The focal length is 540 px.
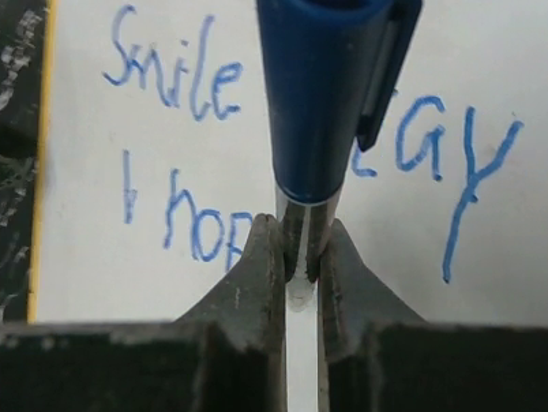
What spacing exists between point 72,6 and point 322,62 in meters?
0.273

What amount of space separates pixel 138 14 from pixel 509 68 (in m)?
0.178

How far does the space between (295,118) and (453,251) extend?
5.19 inches

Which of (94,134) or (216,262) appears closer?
(216,262)

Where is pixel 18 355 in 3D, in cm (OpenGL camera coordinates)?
(-1.6, -0.9, -3.5)

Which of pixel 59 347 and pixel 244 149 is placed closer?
pixel 59 347

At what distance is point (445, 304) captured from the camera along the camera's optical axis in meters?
0.177

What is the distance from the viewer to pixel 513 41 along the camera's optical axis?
0.162 meters

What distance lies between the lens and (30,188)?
0.499 meters

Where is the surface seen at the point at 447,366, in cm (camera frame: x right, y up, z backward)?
(1.1, -1.0, -3.3)

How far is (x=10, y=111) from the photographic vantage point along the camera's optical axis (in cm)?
57.2

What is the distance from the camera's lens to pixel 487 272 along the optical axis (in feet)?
0.559

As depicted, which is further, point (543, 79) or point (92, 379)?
point (543, 79)

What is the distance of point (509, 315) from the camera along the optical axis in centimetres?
16.7

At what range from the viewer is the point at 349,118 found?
0.062m

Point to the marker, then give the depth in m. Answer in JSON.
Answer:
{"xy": [327, 36], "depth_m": 0.045}

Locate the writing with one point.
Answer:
[172,82]

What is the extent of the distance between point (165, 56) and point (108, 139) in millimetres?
54

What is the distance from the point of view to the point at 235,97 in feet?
0.749
